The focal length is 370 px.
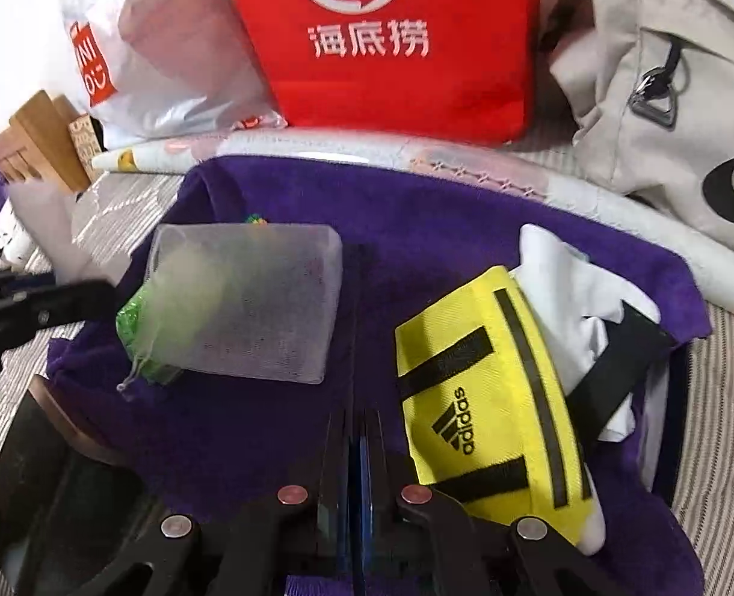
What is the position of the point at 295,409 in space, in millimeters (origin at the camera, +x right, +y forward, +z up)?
(-35, 175, -55)

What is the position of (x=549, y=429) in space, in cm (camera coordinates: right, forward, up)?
(5.7, 10.0, -4.0)

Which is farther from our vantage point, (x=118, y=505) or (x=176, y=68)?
(x=176, y=68)

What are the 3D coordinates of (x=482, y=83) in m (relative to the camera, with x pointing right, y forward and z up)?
(0.081, 0.220, 0.151)

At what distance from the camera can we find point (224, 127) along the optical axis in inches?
12.29

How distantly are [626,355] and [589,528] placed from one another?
72 millimetres

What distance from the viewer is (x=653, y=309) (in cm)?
14.0

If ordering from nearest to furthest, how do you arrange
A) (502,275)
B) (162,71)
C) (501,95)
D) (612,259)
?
1. (502,275)
2. (612,259)
3. (501,95)
4. (162,71)

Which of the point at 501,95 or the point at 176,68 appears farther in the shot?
the point at 176,68

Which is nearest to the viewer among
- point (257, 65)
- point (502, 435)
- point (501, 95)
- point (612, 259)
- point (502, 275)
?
point (502, 435)

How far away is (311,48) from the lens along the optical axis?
0.809 feet

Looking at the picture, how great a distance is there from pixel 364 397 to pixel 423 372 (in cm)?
3.9

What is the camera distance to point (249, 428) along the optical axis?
0.172m

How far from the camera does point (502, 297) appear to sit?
0.128 metres

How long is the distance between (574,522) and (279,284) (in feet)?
0.559

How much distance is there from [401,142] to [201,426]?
0.209 metres

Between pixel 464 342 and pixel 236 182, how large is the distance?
20.7cm

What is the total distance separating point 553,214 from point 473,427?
12.7cm

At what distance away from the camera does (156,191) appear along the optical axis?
0.325 m

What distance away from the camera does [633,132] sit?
0.550 ft

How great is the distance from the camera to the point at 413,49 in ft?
0.710

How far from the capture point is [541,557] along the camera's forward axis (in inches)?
2.07

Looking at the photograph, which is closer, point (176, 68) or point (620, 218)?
point (620, 218)
